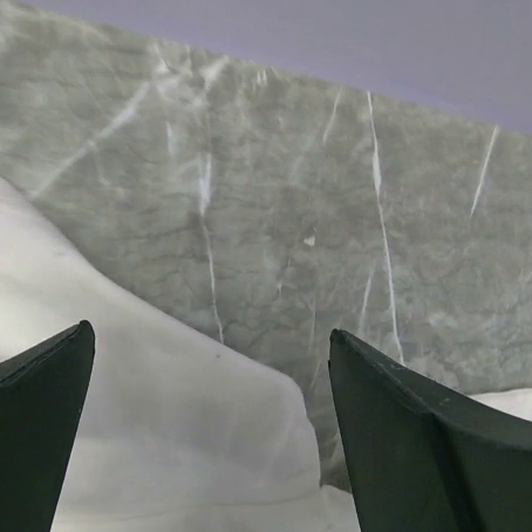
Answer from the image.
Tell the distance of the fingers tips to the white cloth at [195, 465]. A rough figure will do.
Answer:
About 9 cm straight-line.
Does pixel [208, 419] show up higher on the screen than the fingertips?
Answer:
No.
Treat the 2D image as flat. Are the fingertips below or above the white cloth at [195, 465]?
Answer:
The fingertips appear above the white cloth at [195, 465] in the 2D image.
